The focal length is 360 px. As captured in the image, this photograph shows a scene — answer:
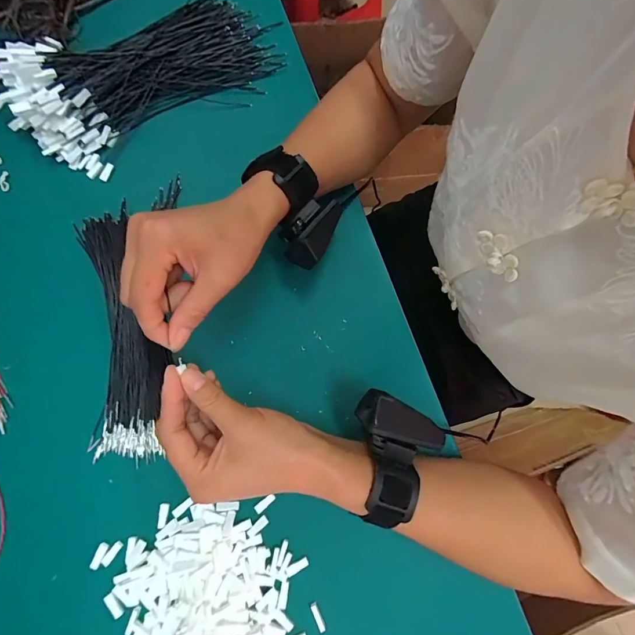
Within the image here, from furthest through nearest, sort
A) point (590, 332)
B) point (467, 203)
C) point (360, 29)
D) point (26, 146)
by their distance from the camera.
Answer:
point (360, 29) → point (26, 146) → point (467, 203) → point (590, 332)

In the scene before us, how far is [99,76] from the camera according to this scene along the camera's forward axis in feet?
1.203

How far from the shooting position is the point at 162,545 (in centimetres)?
31.3

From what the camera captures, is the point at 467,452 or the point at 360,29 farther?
the point at 360,29

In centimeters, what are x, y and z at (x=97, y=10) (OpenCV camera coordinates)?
(-26.6, -37.1, 43.3)

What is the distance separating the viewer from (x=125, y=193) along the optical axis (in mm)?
397

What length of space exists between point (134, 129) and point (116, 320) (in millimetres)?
217

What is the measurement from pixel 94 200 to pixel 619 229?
45.1 cm

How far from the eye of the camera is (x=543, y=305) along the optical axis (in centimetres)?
25.3

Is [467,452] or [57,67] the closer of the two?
[57,67]

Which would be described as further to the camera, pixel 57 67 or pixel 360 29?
pixel 360 29

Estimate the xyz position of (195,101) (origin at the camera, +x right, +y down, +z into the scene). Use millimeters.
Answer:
(-137, -242, 404)

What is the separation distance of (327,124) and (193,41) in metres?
0.210

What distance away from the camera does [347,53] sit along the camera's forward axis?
103.4 centimetres

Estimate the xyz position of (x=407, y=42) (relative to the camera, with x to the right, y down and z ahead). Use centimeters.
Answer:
(7.3, -22.3, 28.9)

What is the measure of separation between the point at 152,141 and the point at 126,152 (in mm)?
30

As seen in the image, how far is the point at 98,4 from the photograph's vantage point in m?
0.431

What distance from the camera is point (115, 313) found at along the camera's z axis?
0.340 meters

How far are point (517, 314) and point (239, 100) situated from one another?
1.192 feet

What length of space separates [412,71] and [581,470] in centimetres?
33.8

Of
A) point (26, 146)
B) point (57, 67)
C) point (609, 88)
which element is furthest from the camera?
point (26, 146)

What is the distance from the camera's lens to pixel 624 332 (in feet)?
0.707

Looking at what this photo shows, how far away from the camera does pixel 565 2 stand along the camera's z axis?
0.595 feet
